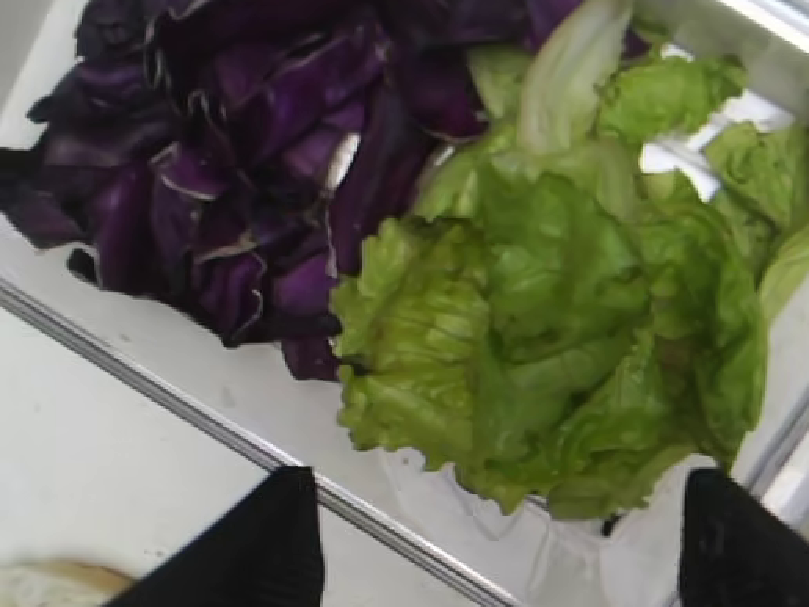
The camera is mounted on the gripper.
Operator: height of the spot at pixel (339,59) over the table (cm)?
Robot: The spot at pixel (339,59) is 1.9 centimetres above the table.
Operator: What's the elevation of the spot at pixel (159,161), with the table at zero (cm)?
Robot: The spot at pixel (159,161) is 2.1 centimetres above the table.
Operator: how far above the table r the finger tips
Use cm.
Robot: The tool tip's height over the table is 8.8 centimetres.
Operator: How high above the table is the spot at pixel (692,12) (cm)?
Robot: The spot at pixel (692,12) is 2.0 centimetres above the table.
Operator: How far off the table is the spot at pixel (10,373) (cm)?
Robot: Relative to the table, the height of the spot at pixel (10,373) is 0.0 centimetres.
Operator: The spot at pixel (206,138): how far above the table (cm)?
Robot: Relative to the table, the height of the spot at pixel (206,138) is 3.2 centimetres.
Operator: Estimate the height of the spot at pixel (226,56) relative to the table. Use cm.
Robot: Relative to the table, the height of the spot at pixel (226,56) is 1.7 centimetres.
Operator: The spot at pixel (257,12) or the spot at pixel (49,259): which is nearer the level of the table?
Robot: Of the spot at pixel (257,12) and the spot at pixel (49,259), the spot at pixel (49,259) is lower.
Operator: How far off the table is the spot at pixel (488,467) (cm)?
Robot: The spot at pixel (488,467) is 3.3 centimetres above the table.
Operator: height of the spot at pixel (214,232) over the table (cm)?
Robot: Relative to the table, the height of the spot at pixel (214,232) is 1.6 centimetres.
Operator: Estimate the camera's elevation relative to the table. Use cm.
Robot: The lens's height over the table is 20.3 centimetres.
